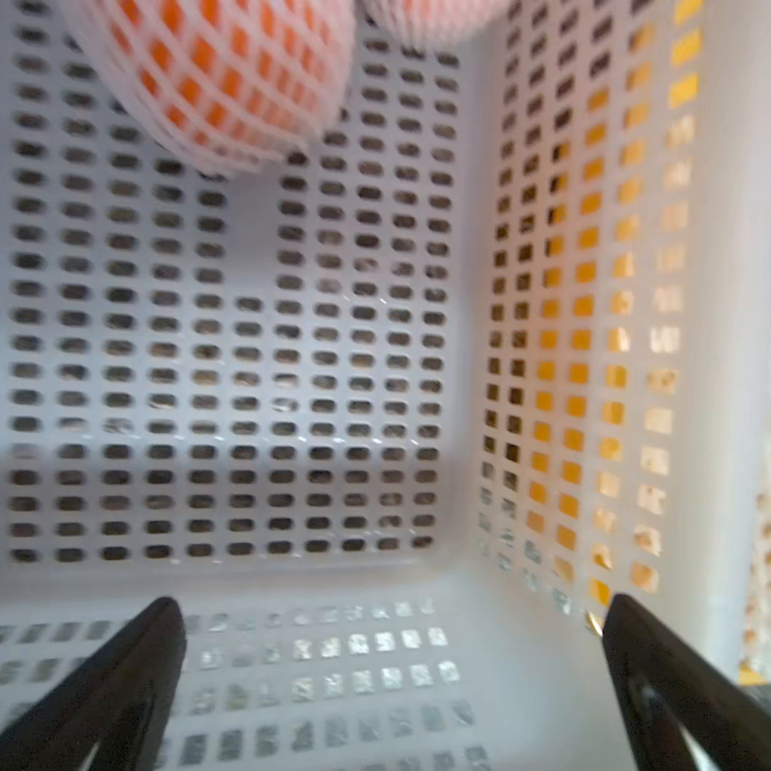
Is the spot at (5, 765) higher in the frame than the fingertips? No.
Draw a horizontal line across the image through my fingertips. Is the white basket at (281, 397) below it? No.
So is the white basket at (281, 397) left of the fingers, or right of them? I'd say left.
